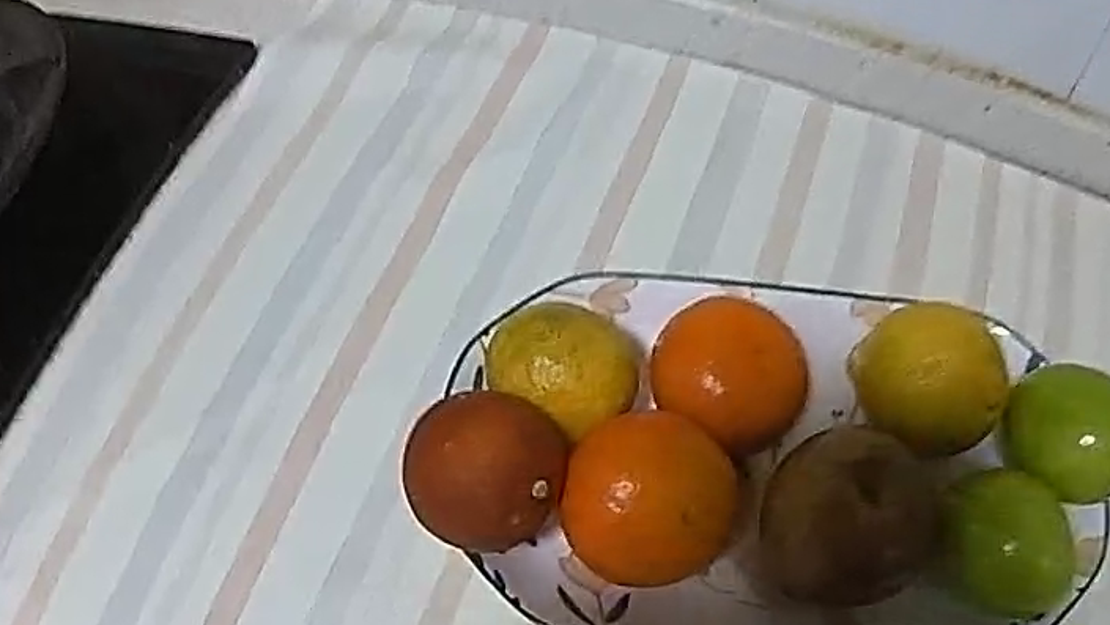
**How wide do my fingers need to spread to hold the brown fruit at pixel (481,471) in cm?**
5.3

